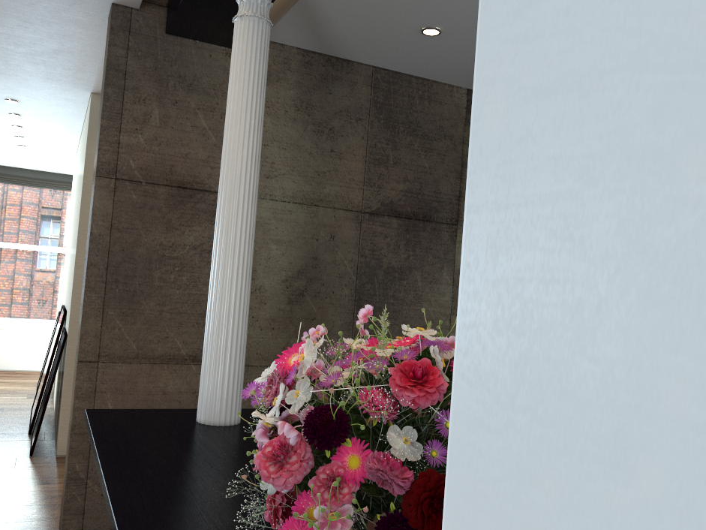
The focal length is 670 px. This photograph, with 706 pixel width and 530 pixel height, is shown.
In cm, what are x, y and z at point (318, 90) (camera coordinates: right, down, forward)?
(-22, -110, 419)

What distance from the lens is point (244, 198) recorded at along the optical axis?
107 inches

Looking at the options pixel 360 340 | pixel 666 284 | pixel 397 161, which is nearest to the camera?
pixel 666 284

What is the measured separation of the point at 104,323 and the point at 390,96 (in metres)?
2.28

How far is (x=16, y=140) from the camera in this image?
25.9ft

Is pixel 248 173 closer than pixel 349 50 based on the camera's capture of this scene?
Yes

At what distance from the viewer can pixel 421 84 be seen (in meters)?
4.50

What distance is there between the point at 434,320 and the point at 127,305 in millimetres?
1989

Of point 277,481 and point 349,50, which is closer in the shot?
point 277,481

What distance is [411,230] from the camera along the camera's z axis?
446 centimetres

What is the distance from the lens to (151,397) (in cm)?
376

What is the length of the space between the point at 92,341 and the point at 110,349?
0.10 metres

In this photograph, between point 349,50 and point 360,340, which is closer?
point 360,340

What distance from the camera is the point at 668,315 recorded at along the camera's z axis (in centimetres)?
23

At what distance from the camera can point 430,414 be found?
1215mm

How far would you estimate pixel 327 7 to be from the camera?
3.51 meters

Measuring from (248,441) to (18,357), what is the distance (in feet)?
28.4

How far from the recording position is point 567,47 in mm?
290

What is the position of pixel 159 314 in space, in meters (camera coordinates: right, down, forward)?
(-1.09, 0.28, 3.78)

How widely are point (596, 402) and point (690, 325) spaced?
52mm

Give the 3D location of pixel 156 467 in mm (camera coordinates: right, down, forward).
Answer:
(-589, 607, 2007)

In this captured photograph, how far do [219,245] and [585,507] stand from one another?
253 centimetres

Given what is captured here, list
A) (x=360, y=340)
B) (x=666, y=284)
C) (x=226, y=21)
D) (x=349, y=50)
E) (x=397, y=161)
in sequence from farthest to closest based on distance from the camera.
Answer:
(x=397, y=161) → (x=349, y=50) → (x=226, y=21) → (x=360, y=340) → (x=666, y=284)
